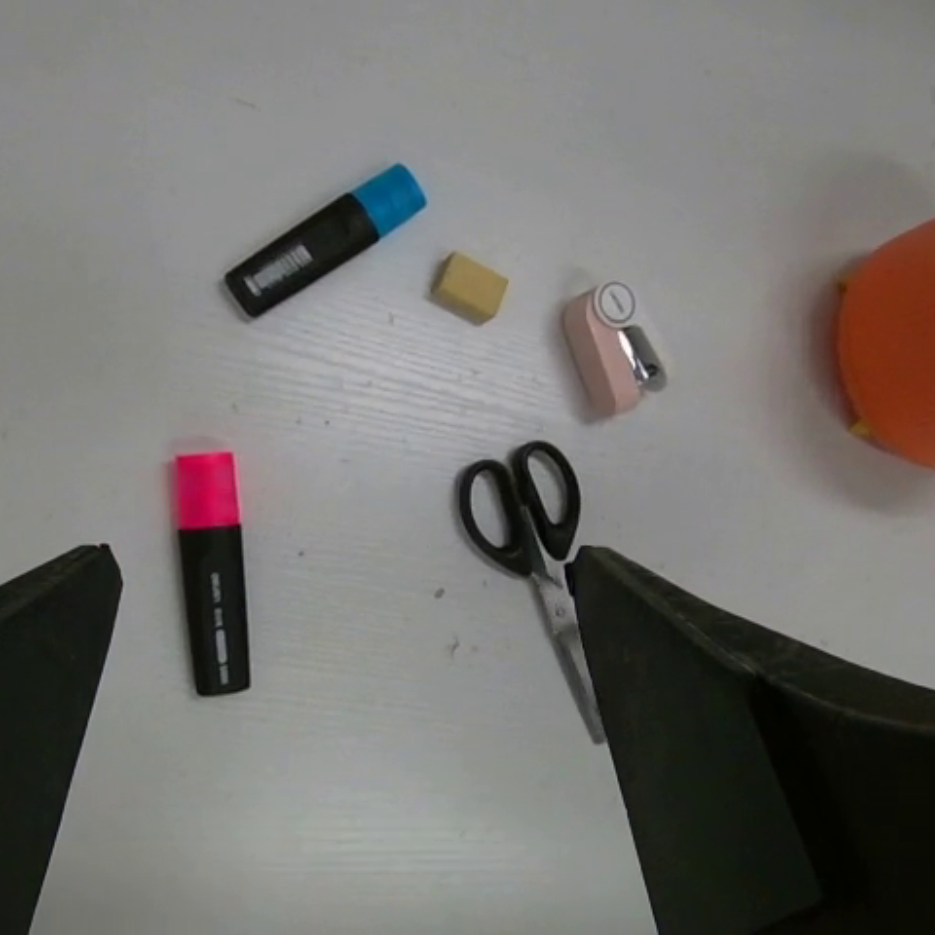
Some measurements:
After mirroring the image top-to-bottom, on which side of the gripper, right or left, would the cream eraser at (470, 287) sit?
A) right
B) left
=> A
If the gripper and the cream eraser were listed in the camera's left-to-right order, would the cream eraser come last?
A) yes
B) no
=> A
